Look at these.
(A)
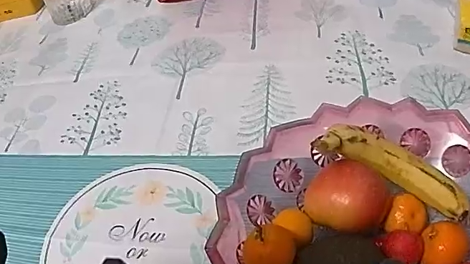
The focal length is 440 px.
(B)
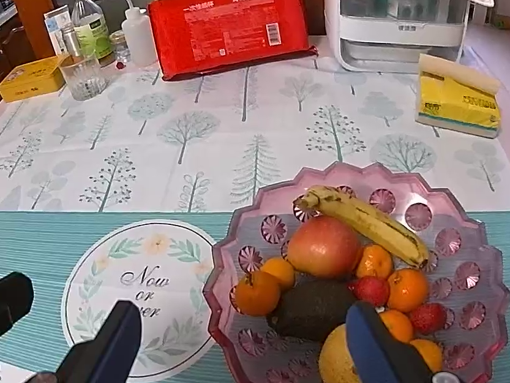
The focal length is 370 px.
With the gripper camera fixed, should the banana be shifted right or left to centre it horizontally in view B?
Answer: Left
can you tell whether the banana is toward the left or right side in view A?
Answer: Right
